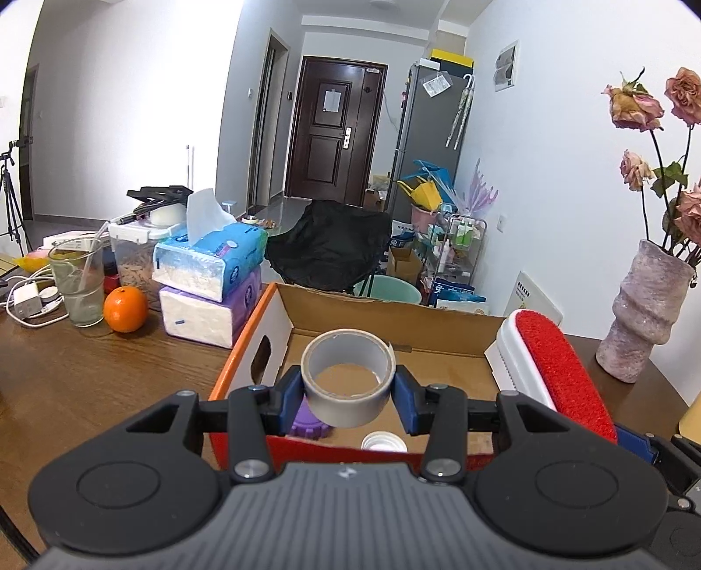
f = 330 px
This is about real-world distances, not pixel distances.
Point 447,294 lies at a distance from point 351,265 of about 0.61 m.
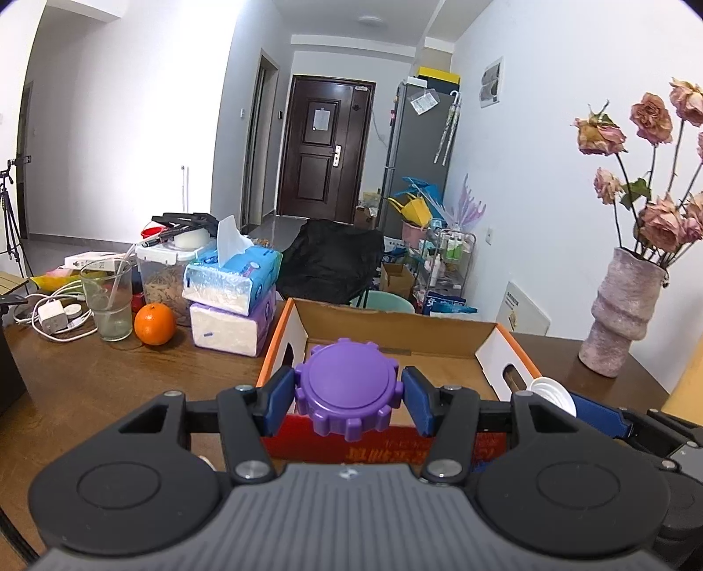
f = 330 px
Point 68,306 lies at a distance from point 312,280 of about 1.26 m.
